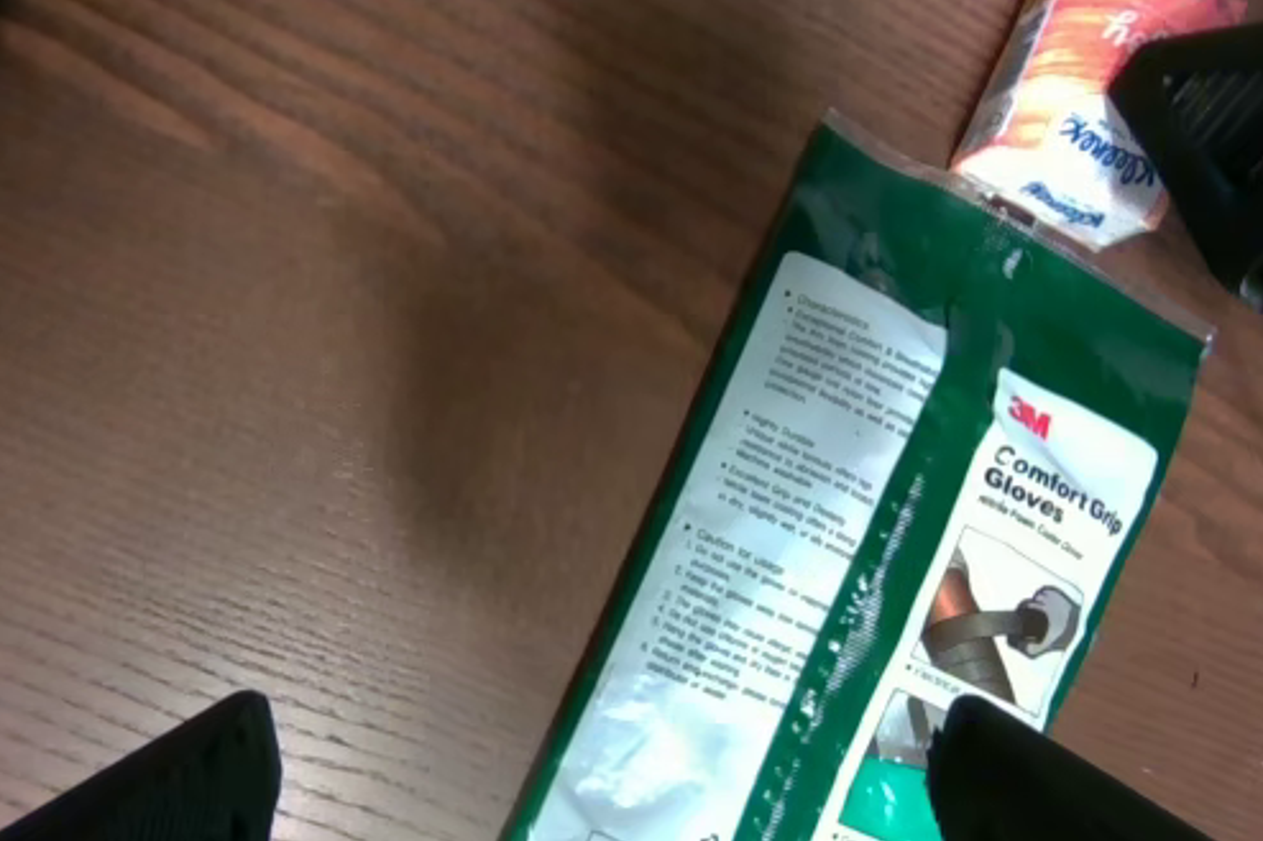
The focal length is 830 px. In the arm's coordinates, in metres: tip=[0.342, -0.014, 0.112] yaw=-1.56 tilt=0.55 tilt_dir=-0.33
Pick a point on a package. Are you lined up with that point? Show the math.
Package: pixel (937, 420)
Spot straight below the gripper: (498, 606)
Error right in the image ≈ 0.118 m
Error up in the image ≈ 0.051 m
Image right, in the arm's axes = (cos(yaw), sin(yaw)) = (cos(-1.56), sin(-1.56)) = (0.011, -1.000)
Image up, in the arm's axes = (-sin(yaw), cos(yaw)) = (1.000, 0.011)
Move = error right · image right + error up · image up = 0.118 · (0.011, -1.000) + 0.051 · (1.000, 0.011) = (0.052, -0.117) m
New position = tip + move = (0.342, -0.014) + (0.052, -0.117) = (0.394, -0.131) m
Length of the move = √(0.052² + (-0.117)²) = 0.128 m
Lined up (within 0.02 m)? 0.128 ≥ 0.02, so no
